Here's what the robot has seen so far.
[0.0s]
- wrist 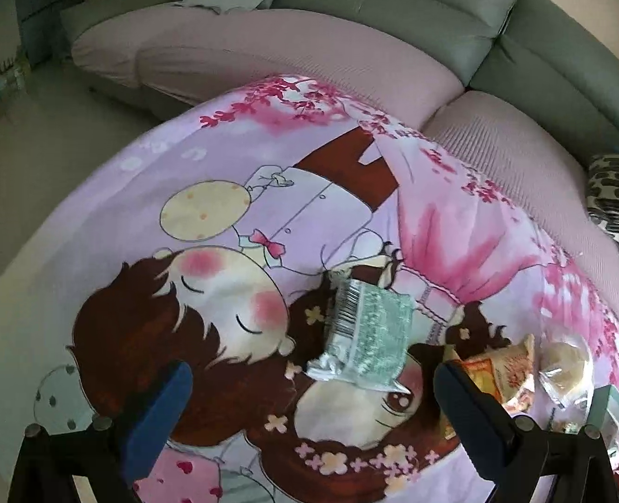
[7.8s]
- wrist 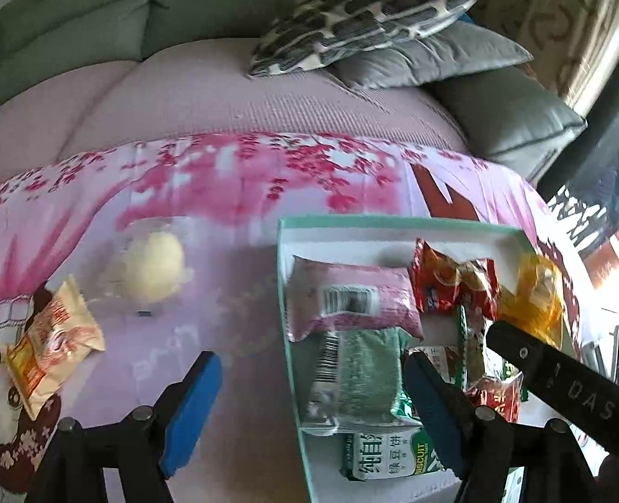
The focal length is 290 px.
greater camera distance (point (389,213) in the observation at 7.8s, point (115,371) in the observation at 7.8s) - Point (389,213) in the observation at 7.8s
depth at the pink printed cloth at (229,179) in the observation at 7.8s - 27 cm
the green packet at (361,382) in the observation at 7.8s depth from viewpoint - 14 cm
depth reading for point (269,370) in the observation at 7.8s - 18 cm
